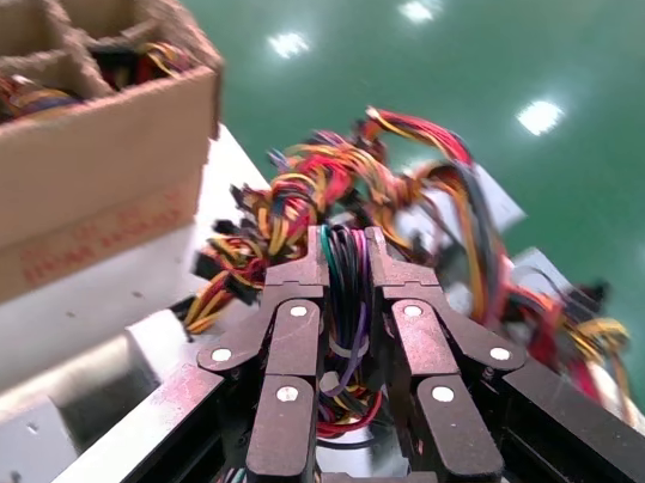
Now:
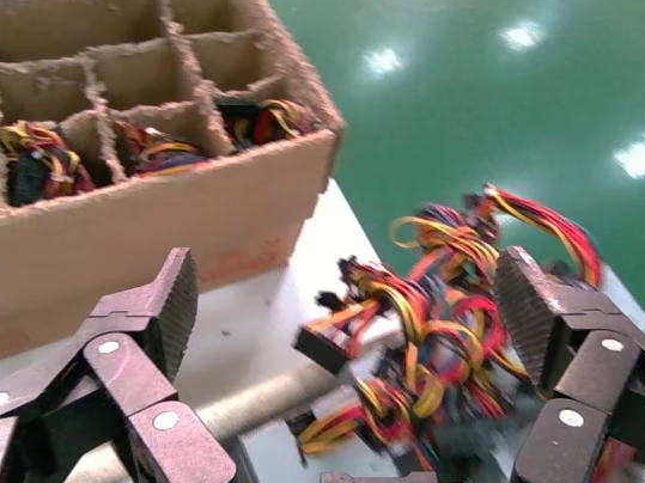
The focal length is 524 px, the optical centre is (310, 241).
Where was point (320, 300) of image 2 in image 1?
[216, 228]
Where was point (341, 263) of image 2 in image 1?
[234, 191]
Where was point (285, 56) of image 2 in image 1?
[158, 2]
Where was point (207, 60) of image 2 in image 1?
[78, 12]
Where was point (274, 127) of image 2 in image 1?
[154, 72]
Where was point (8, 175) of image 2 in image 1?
out of view
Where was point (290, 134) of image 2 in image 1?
[169, 75]
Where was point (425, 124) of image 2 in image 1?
[332, 96]
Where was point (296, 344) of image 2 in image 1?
[195, 271]
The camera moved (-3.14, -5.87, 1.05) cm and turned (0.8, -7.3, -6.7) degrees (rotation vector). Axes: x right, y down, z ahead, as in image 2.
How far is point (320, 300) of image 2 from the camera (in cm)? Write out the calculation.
Match in image 1: (216, 228)
Lens distortion: small
With the camera's turn undone = (216, 228) rotated by (-0.8, 7.3, 6.7) degrees = (285, 229)
Parallax in y = 229 − 300 = -71 px
Pixels from centre = 229 − 241 = -12 px
Depth = (focal length × move down − pixels from centre × move ahead) ÷ parallax = (524 × (-5.87) − (-12) × 1.05) ÷ (-71) = (-3075.88 − (-12.6)) ÷ (-71) = -3063.28 ÷ (-71) = 43.1 cm
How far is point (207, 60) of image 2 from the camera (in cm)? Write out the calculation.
Match in image 1: (78, 12)
Lens distortion: small
With the camera's turn undone = (78, 12) rotated by (-0.8, 7.3, 6.7) degrees = (181, 10)
Parallax in y = 10 − 60 = -50 px
Pixels from centre = 10 − 241 = -231 px
Depth = (focal length × move down − pixels from centre × move ahead) ÷ parallax = (524 × (-5.87) − (-231) × 1.05) ÷ (-50) = (-3075.88 − (-242.55)) ÷ (-50) = -2833.33 ÷ (-50) = 56.7 cm
